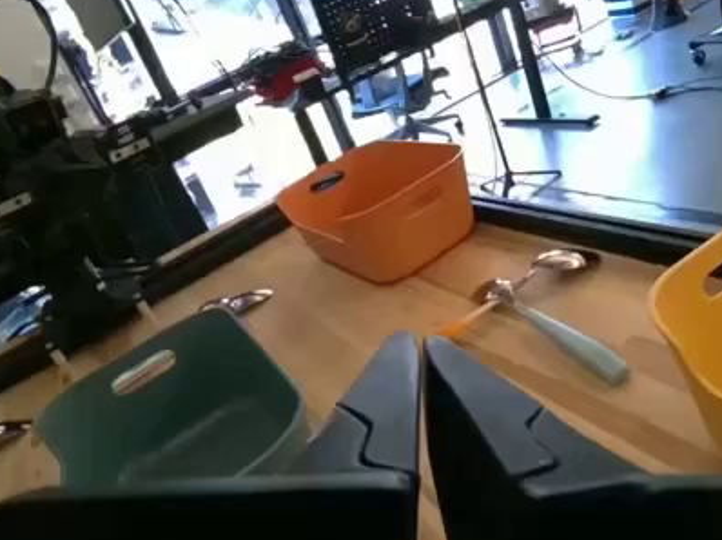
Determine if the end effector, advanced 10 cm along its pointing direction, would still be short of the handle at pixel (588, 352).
Yes
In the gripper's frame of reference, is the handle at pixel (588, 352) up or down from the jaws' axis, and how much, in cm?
Go 12 cm down.
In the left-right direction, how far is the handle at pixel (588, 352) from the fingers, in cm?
About 12 cm to the right, I think.
